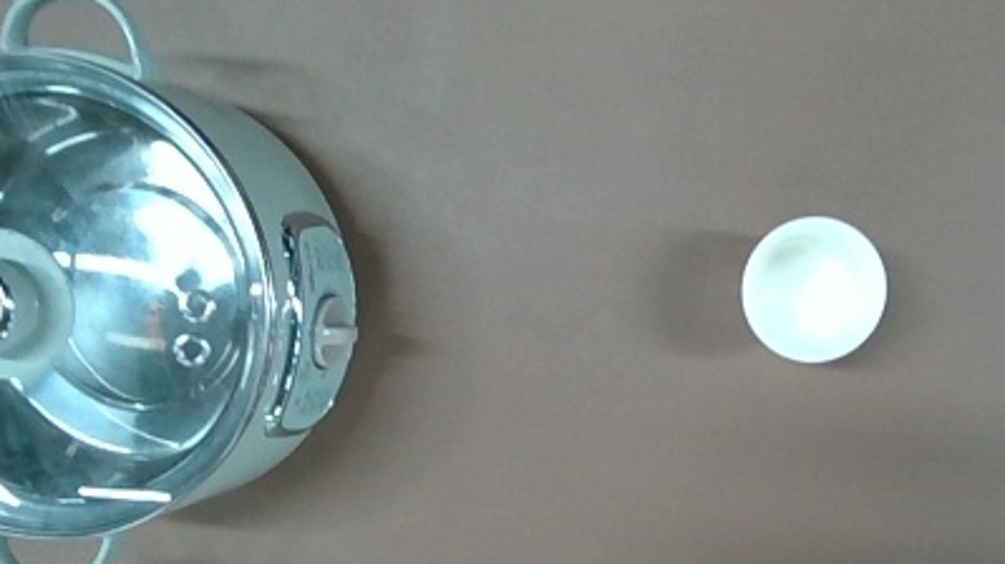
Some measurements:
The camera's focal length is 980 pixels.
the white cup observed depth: 554 millimetres
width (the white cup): 77 millimetres
